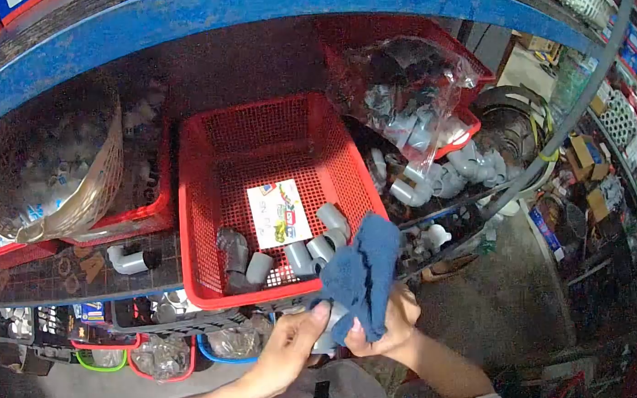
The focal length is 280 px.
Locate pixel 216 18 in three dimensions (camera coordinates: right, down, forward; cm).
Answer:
(-4.7, -9.0, 11.1)

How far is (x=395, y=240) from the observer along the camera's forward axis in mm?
222

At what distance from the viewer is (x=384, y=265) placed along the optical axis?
212 mm

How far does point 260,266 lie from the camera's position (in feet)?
1.32

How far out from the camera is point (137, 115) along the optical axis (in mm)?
399

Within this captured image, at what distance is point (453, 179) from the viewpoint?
0.52 meters

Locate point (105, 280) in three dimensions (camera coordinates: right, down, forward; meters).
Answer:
(-0.372, 0.153, 0.378)

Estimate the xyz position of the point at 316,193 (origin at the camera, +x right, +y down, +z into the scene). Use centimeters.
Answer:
(-0.4, -1.0, 51.0)

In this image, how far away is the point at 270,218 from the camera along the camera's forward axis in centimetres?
47.3

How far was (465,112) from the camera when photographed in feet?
1.84

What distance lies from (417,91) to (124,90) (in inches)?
19.31

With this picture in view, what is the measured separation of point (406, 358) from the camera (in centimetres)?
25.8

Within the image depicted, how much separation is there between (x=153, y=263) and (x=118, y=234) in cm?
9.0

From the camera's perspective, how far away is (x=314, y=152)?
549 millimetres
